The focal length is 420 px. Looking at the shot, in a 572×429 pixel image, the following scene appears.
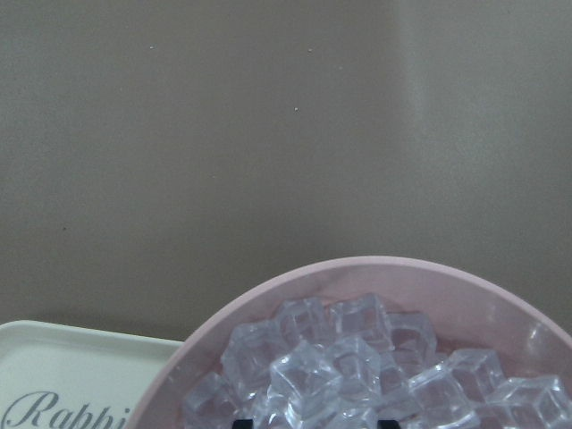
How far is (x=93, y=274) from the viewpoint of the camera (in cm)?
25.9

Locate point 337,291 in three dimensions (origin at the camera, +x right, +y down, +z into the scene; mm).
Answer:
(22, 32, 177)

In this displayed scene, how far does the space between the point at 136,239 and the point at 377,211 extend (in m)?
0.162

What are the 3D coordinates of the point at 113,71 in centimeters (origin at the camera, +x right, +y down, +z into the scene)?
(-13.2, -11.1, 31.5)

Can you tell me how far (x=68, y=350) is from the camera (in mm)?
239

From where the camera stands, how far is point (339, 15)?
34.8 centimetres

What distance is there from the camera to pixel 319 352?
0.174 m

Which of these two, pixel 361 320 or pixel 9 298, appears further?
pixel 9 298

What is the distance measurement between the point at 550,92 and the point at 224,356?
32.7 cm

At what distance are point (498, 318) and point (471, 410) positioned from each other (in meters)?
0.040

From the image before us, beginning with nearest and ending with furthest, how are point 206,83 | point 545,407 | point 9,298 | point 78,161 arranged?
point 545,407 → point 9,298 → point 78,161 → point 206,83

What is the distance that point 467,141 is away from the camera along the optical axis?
310mm

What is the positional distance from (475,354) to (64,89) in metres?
0.316

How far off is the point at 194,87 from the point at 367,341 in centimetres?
22.8

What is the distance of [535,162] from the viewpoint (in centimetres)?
30.8

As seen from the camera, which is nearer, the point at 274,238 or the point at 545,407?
the point at 545,407

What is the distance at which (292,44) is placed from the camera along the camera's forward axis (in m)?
0.334

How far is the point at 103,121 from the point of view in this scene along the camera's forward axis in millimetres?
299

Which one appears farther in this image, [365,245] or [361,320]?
[365,245]

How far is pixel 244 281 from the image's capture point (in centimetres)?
26.3

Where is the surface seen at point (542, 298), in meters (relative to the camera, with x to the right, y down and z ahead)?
(0.167, 0.053, 0.270)

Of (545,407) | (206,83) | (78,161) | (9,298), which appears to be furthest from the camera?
(206,83)
